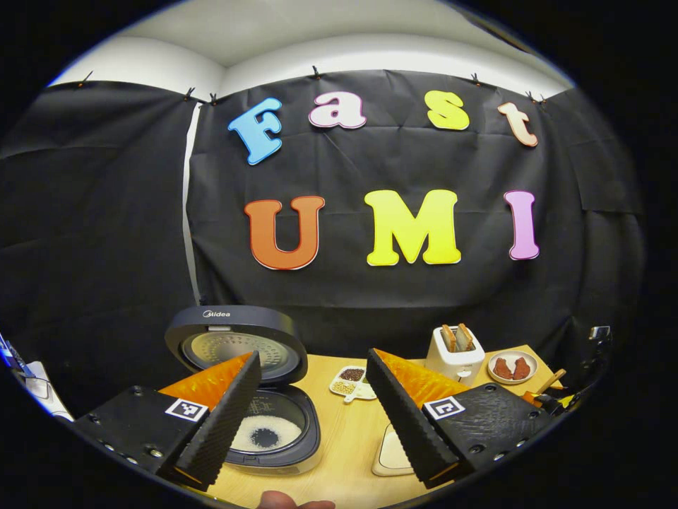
* **sensor-to-spot at pixel [333, 348] distance:** 31.0 inches
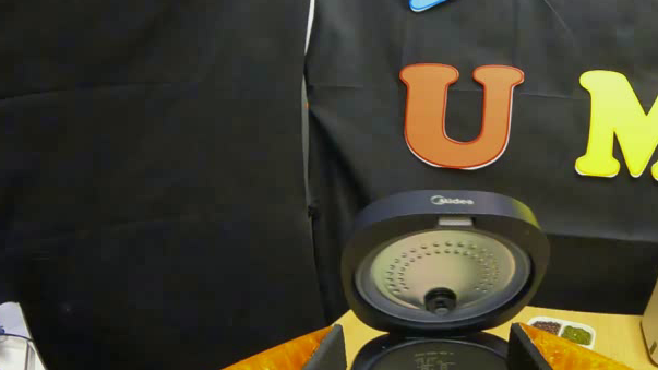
* **sensor-to-spot at pixel [253, 194] distance:** 37.3 inches
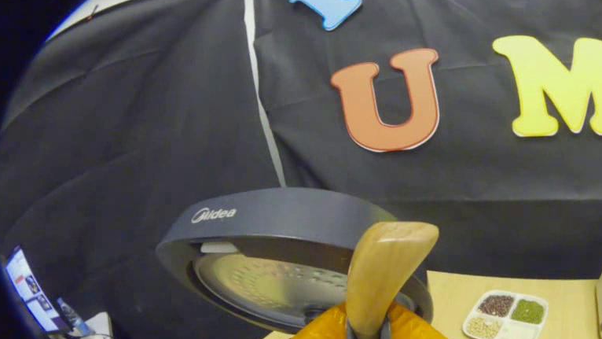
* **sensor-to-spot at pixel [361, 20] distance:** 24.3 inches
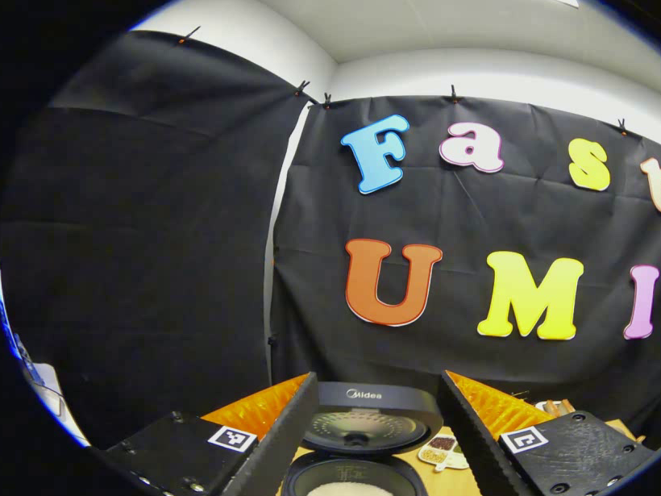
* **sensor-to-spot at pixel [555, 203] distance:** 23.0 inches
